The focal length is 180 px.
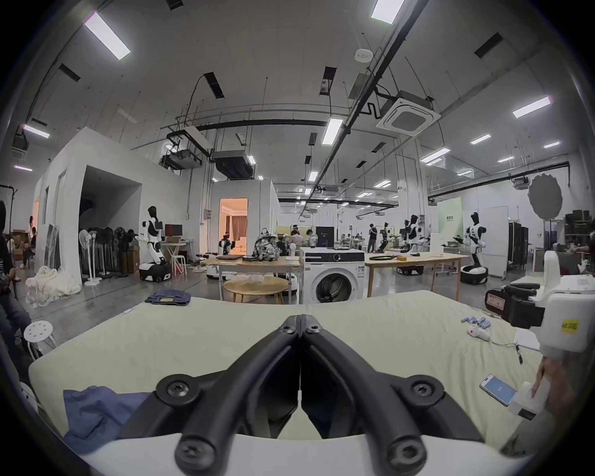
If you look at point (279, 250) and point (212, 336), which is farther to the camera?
point (279, 250)

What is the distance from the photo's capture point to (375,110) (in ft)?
10.018

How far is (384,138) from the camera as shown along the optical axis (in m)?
6.241

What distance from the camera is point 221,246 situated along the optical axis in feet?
11.516

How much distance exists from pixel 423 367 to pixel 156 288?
3.711m

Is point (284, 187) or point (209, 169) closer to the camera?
point (209, 169)

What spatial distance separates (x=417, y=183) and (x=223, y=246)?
726.1 cm

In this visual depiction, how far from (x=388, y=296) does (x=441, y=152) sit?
5089mm

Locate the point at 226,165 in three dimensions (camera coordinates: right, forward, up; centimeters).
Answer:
(-230.4, 512.2, 238.3)

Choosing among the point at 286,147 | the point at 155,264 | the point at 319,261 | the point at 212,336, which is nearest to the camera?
the point at 212,336

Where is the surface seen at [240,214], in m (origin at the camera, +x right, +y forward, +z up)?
(-2.278, 6.770, 0.940)

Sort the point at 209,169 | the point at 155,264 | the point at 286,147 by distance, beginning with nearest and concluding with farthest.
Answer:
the point at 155,264, the point at 209,169, the point at 286,147

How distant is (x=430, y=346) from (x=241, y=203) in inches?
279.32

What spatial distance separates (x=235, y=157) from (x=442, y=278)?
669.6 cm

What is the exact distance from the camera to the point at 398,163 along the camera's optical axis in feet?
20.566

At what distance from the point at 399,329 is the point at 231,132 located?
26.524ft

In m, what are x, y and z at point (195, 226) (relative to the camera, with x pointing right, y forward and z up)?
(-3.585, 5.501, 0.411)

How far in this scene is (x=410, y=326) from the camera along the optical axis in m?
0.672

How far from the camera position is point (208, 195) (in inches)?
235.94

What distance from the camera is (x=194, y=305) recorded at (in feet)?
2.933

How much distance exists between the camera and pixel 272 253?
5.764ft

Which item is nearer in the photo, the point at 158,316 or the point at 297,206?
the point at 158,316

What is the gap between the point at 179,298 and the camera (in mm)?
866
